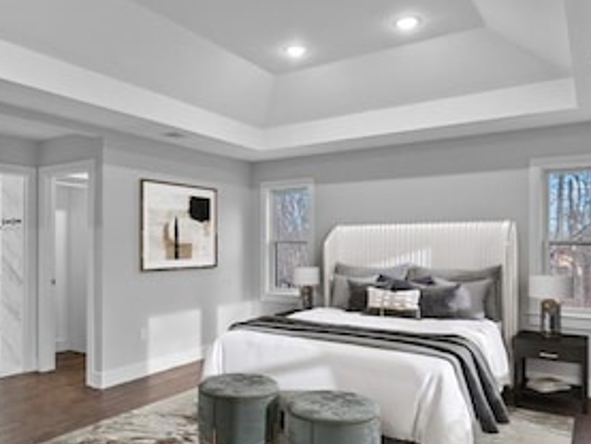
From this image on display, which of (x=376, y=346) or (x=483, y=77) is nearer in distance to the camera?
(x=376, y=346)

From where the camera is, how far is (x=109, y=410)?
13.6 feet

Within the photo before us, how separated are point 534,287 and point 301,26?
2.87m

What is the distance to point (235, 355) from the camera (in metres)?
3.90

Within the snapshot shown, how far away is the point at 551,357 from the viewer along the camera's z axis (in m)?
4.41

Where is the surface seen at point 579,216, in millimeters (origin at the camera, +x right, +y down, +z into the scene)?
(2570, -29, 5018)

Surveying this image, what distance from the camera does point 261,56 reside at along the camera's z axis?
4.74m

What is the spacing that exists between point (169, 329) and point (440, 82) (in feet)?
12.1

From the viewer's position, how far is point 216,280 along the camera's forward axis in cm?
627

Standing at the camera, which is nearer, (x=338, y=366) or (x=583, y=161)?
(x=338, y=366)

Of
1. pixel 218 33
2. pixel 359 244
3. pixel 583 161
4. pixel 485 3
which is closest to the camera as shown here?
pixel 485 3

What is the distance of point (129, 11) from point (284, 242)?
3696mm

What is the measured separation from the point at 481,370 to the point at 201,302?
134 inches

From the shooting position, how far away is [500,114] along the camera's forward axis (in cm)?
465

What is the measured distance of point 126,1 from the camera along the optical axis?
3.57 m

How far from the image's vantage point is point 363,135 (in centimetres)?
536

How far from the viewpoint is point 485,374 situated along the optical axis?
3.58 meters

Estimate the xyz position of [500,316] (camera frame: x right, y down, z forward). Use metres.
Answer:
(1.86, 0.90, 4.96)

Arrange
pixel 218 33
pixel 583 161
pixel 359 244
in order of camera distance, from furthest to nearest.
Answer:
pixel 359 244 → pixel 583 161 → pixel 218 33

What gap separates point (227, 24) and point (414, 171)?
2.67 meters

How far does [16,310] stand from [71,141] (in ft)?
6.27

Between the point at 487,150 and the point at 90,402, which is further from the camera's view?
the point at 487,150

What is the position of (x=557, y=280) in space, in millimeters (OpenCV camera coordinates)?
(2148, 504, 4500)
